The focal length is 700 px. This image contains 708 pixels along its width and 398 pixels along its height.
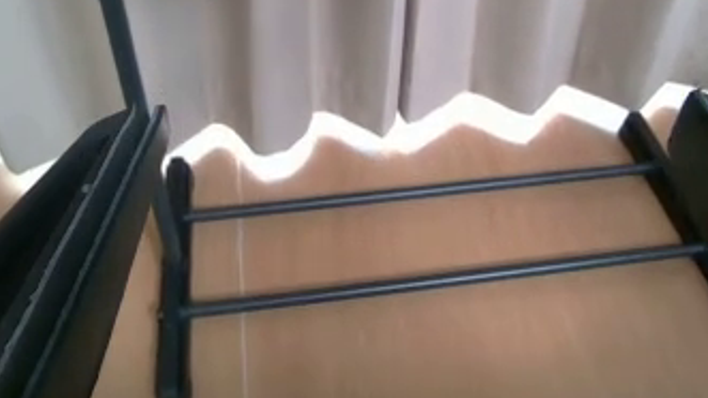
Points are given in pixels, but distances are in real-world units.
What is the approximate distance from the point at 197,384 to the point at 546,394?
0.441 metres

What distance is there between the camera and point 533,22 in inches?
41.98

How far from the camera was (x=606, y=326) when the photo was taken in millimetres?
962

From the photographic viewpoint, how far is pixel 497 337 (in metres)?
0.953

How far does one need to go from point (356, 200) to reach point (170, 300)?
0.322m

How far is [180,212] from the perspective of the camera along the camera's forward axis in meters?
1.083

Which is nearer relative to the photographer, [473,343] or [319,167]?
[473,343]

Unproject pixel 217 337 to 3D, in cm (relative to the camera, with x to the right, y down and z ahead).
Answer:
(-18.4, 18.3, 95.8)

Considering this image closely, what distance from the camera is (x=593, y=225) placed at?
3.560 feet

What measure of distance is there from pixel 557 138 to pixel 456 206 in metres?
0.251

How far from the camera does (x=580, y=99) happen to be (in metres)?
1.253

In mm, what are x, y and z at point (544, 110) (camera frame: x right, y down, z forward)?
(340, -160, 1243)

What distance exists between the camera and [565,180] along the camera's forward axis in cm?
114.3

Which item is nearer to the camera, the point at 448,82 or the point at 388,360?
the point at 388,360

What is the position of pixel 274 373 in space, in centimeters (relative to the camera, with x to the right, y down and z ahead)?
(-10.2, 22.3, 92.2)

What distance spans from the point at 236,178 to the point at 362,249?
25.2cm

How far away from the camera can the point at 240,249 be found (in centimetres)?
106.2

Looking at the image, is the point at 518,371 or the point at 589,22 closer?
the point at 518,371

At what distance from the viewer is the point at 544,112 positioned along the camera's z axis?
1244 millimetres

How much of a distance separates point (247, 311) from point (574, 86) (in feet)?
2.293

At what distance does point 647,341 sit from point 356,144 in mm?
545
